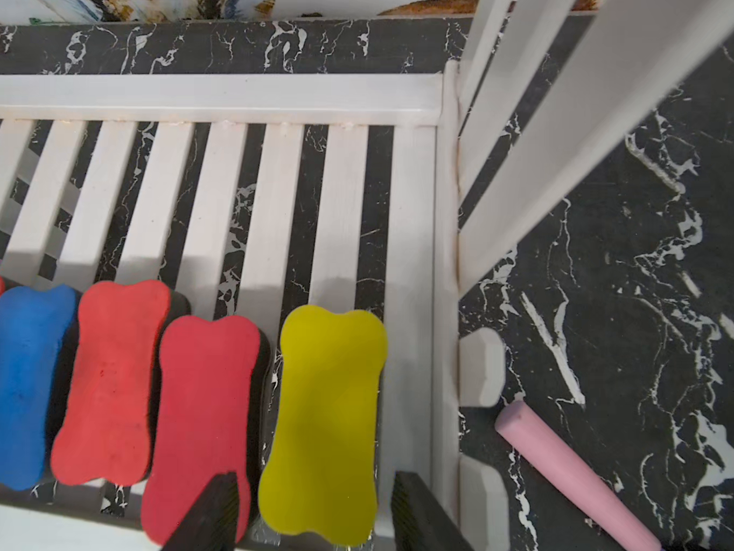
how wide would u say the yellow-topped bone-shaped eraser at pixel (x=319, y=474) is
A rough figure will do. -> 34 millimetres
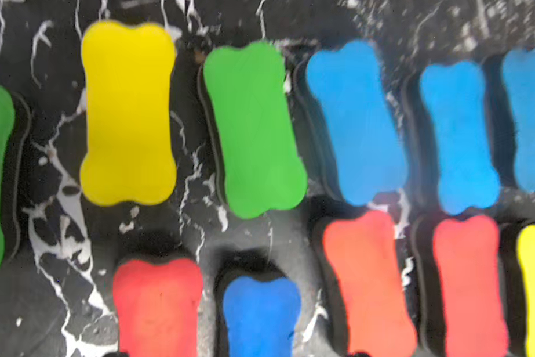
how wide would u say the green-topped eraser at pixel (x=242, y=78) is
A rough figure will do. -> 36 millimetres
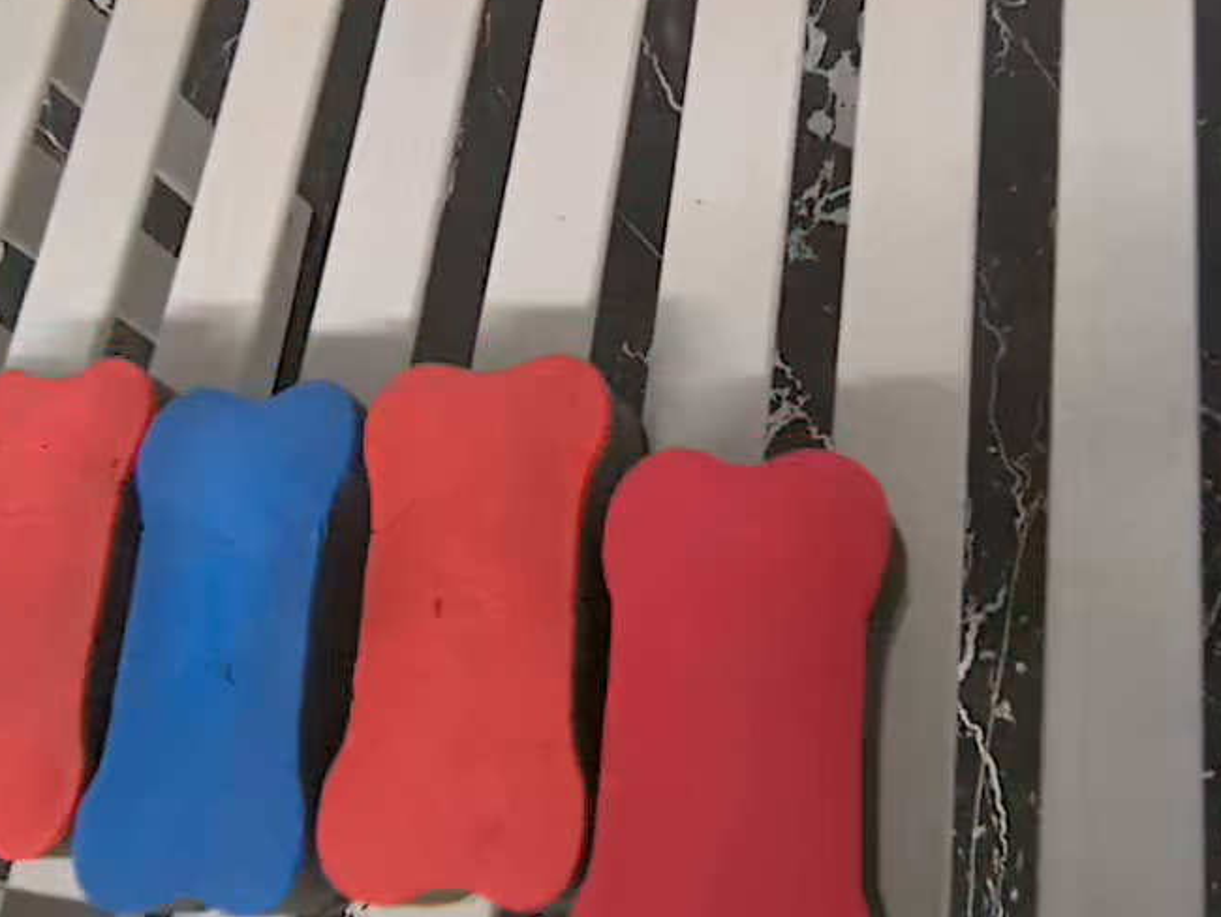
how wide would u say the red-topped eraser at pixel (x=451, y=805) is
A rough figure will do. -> 32 millimetres
